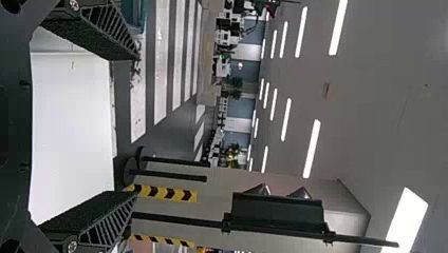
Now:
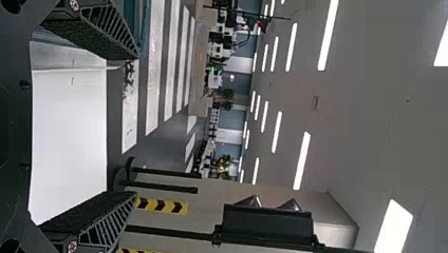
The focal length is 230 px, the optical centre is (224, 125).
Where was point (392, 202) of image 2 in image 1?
[406, 190]
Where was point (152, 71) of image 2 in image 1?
[159, 60]
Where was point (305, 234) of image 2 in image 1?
[316, 222]
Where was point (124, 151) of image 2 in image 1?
[133, 140]
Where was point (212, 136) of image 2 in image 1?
[221, 125]
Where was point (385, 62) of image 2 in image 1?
[401, 45]
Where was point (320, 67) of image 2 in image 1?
[332, 52]
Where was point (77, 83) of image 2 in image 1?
[78, 70]
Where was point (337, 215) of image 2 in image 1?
[348, 203]
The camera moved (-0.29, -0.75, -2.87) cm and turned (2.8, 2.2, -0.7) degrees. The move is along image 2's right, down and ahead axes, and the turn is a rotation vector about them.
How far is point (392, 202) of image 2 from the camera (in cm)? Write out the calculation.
Same point in image 1: (406, 190)
Lens distortion: small
Corrected for the turn = (406, 190) rotated by (-2.8, -2.2, 0.7) degrees = (394, 202)
Disparity in x = 394 − 392 = 2 px, too small to triangulate
Estimated depth ≈ 205.3 cm
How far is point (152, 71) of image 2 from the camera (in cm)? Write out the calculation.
Same point in image 1: (159, 60)
Lens distortion: small
Corrected for the turn = (159, 60) rotated by (-2.8, -2.2, 0.7) degrees = (151, 70)
Disparity in x = 151 − 152 = -1 px, too small to triangulate
Estimated depth ≈ 325.2 cm
